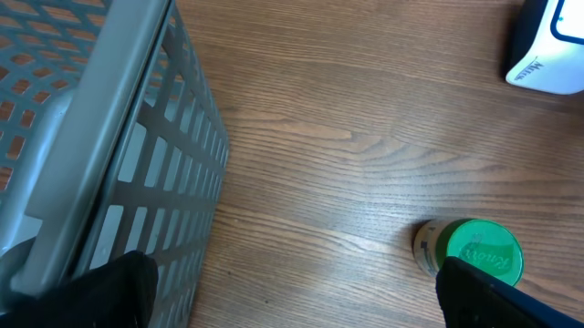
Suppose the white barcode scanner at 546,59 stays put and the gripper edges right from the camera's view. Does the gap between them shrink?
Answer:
yes
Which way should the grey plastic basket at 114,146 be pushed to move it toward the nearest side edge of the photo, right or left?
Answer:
left
